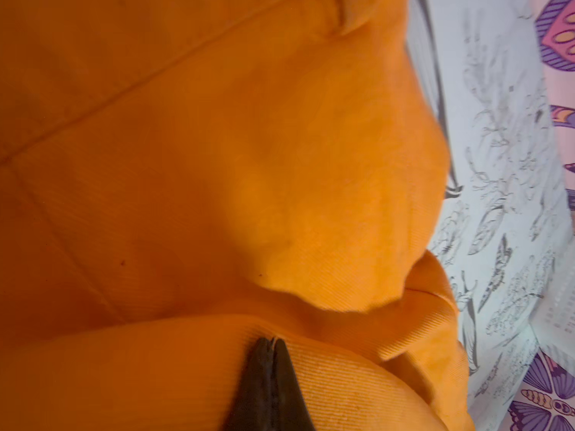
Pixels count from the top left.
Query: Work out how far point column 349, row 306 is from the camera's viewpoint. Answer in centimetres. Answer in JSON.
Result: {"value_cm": 13.1}
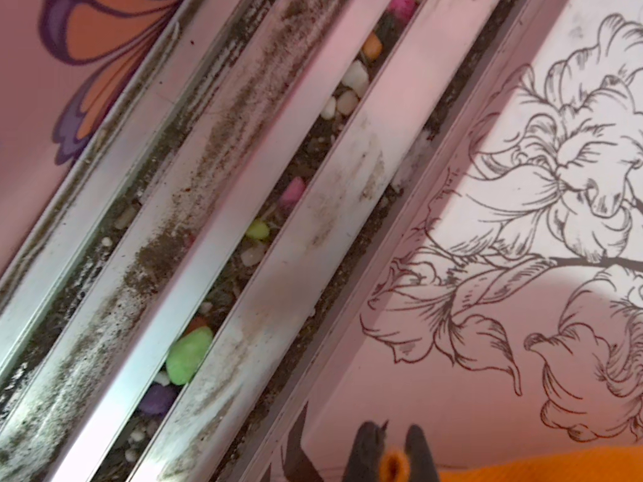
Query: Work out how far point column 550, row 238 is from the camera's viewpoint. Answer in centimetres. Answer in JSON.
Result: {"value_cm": 12.3}
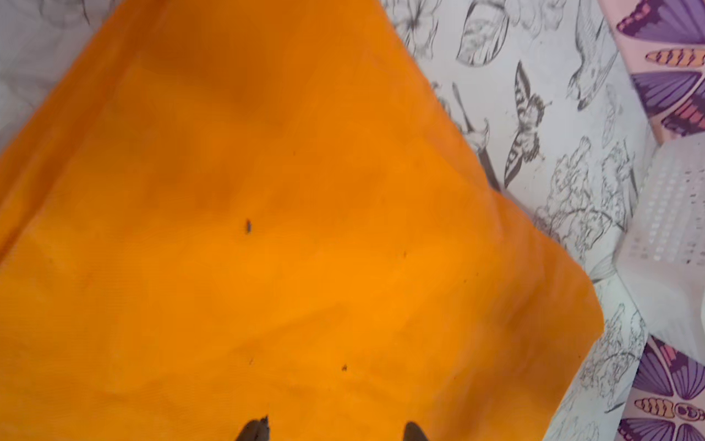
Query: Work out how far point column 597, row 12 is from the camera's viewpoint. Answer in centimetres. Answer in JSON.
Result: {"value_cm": 38.3}
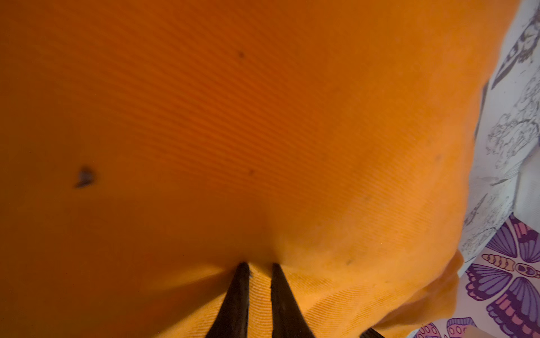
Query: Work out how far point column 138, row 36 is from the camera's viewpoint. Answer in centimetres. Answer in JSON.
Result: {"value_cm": 4.7}
